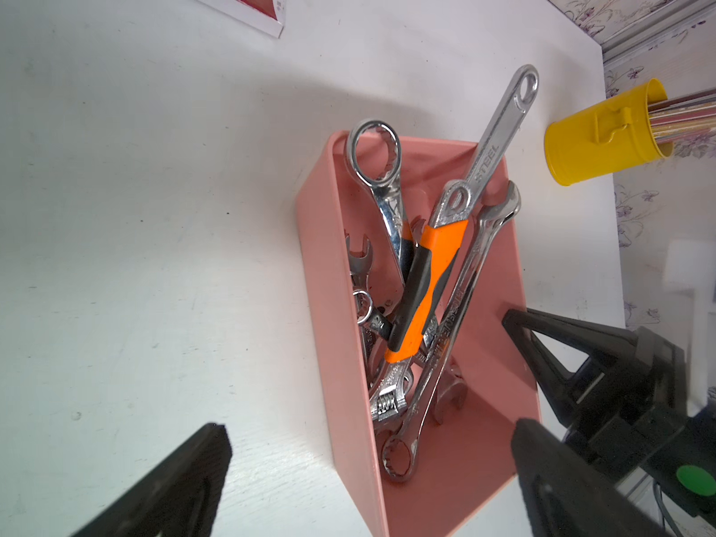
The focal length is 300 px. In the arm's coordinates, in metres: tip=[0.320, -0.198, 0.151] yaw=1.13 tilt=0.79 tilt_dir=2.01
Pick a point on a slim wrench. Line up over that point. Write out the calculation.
Slim wrench: at (496, 215)
Going straight down, the gripper lands at: (266, 361)
Gap right in the picture ≈ 0.142 m
Gap up in the picture ≈ 0.098 m
Picture right, in the arm's axes = (cos(yaw), sin(yaw)) = (cos(1.13), sin(1.13)) = (0.427, 0.904)
Picture up, in the arm's axes = (-sin(yaw), cos(yaw)) = (-0.904, 0.427)
Move = gap right × picture right + gap up × picture up = 0.142 × (0.427, 0.904) + 0.098 × (-0.904, 0.427) = (-0.028, 0.170) m
Target = tip + move = (0.320, -0.198) + (-0.028, 0.170) = (0.292, -0.028) m
Distance to move = √((-0.028)² + 0.170²) = 0.172 m
Lined up already (within 0.02 m)? 0.172 ≥ 0.02, so no
